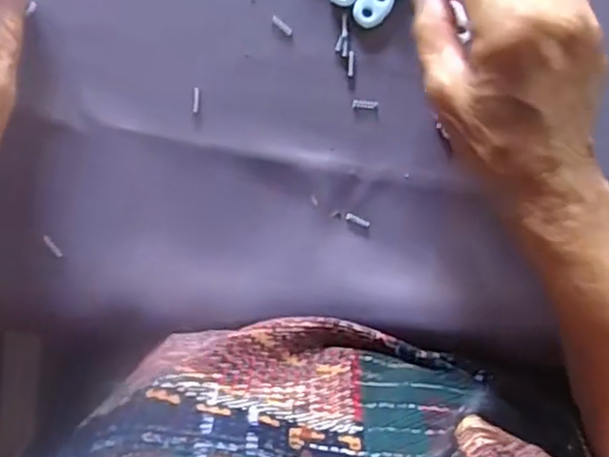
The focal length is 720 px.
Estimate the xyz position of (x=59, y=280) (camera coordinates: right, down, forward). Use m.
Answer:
(-0.109, 0.023, 0.356)

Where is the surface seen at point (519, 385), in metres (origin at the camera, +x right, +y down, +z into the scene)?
(0.119, 0.086, 0.381)

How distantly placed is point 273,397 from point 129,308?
0.09 meters

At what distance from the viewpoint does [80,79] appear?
346 millimetres

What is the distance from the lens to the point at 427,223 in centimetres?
34.8

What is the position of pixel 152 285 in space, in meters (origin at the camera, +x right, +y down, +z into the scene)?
(-0.067, 0.026, 0.350)

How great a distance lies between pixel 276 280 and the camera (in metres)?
0.35

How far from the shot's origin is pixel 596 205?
0.904ft

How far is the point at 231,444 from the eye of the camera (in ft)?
0.84

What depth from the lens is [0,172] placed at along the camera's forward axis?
1.162 feet

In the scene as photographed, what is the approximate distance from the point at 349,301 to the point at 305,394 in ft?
0.21

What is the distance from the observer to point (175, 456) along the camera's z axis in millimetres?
244

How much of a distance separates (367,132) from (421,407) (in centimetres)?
13.3

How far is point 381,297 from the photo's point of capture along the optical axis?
350 millimetres

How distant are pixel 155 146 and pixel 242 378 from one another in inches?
4.71

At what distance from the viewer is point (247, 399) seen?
0.29m
